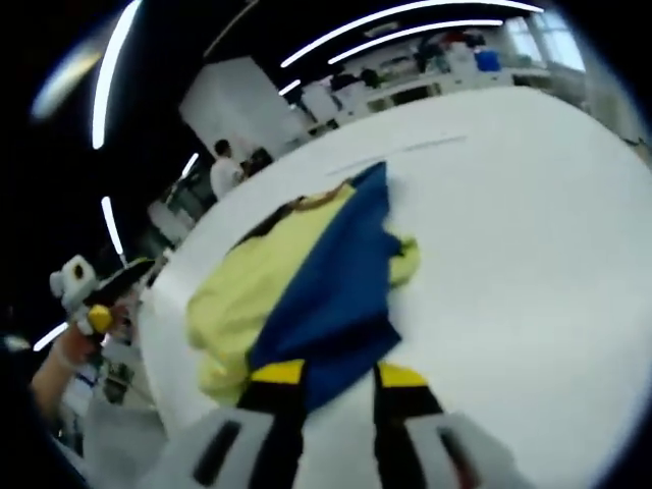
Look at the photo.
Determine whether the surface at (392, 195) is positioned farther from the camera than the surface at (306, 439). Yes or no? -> yes
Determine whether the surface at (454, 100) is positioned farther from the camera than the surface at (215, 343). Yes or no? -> yes
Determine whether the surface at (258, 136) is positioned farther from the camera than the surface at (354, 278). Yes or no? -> yes
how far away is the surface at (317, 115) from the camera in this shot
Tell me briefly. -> The z-distance from the camera to the surface at (317, 115) is 1968 millimetres.
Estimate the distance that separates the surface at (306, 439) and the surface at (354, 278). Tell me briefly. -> Straight-line distance, the surface at (306, 439) to the surface at (354, 278): 129 millimetres.
